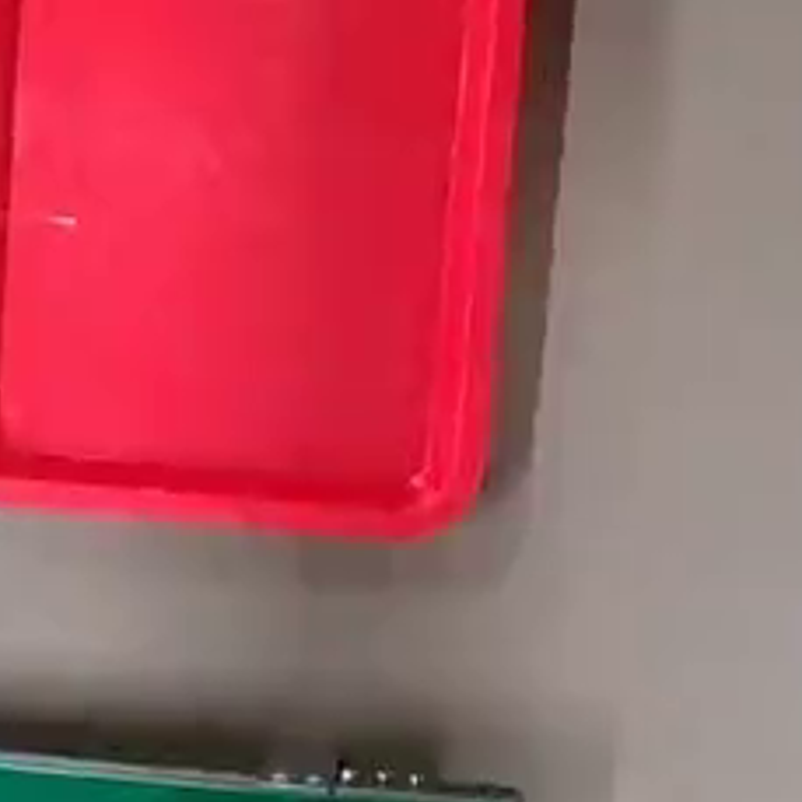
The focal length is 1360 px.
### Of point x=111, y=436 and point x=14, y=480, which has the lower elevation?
The one that's lower is point x=111, y=436.

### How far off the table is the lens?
The lens's height over the table is 64.0 cm.

